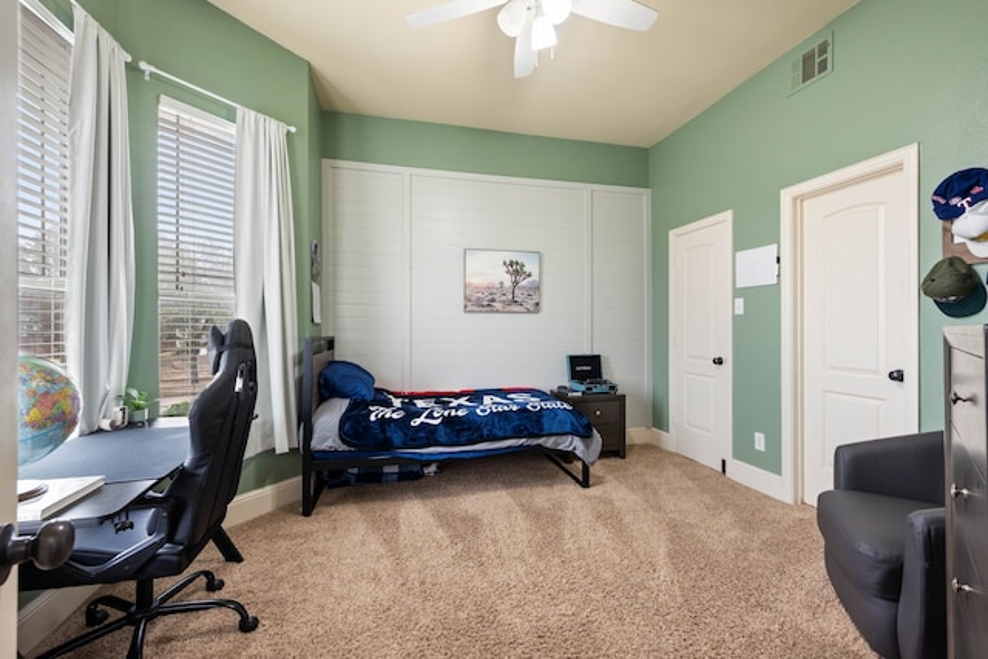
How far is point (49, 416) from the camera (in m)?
1.14
